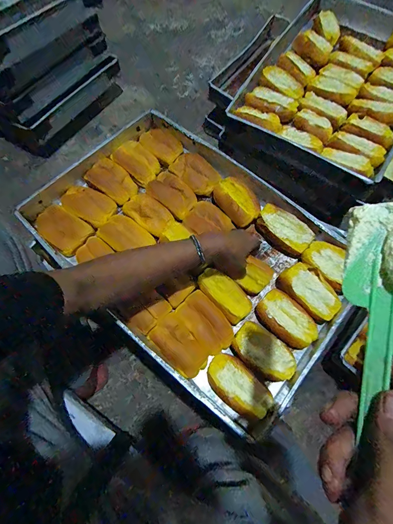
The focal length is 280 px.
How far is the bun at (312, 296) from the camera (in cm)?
53.9
